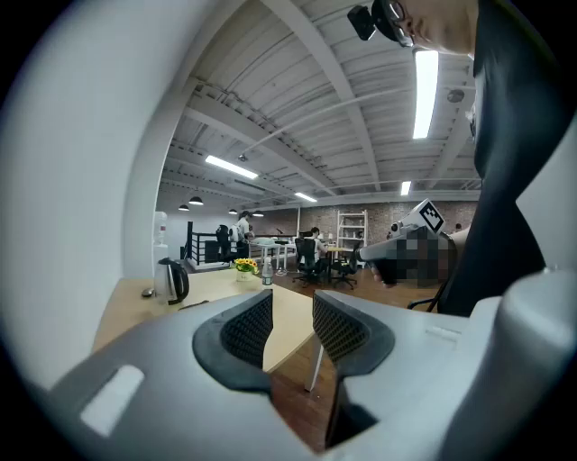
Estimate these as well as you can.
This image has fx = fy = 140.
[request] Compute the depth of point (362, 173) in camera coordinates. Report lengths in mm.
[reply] 3436 mm
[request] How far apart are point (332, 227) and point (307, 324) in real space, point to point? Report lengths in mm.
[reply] 4816 mm
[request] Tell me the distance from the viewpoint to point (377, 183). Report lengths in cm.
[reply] 330.6 cm
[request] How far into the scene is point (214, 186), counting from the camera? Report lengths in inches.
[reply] 189.1 in
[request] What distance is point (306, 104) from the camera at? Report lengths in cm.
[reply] 160.5 cm
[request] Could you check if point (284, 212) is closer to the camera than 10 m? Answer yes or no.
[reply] Yes
